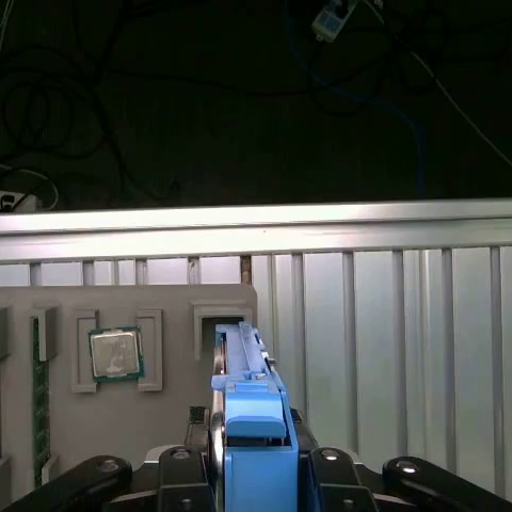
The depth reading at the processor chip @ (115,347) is 30 centimeters.
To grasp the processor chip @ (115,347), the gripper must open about 4 centimeters.
